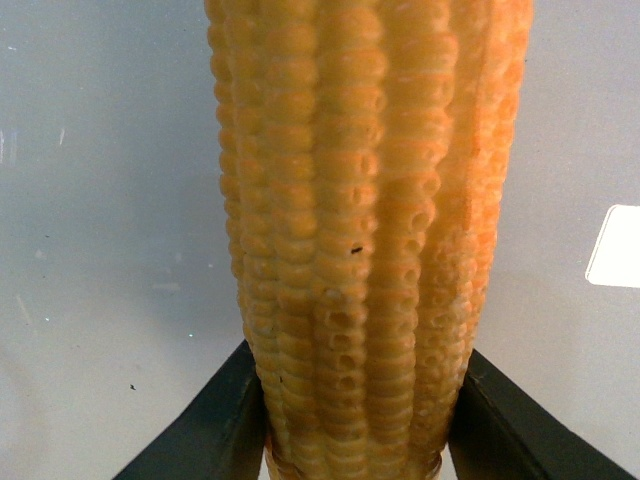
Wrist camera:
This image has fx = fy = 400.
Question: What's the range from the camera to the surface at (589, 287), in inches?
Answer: 4.5 in.

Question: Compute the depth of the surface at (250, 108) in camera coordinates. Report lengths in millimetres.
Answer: 58 mm.

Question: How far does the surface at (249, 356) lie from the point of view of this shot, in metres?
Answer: 0.079 m.

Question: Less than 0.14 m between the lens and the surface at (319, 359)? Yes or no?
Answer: Yes.

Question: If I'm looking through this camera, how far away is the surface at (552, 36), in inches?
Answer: 3.6 in.

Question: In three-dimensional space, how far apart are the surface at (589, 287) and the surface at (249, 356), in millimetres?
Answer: 98 mm.

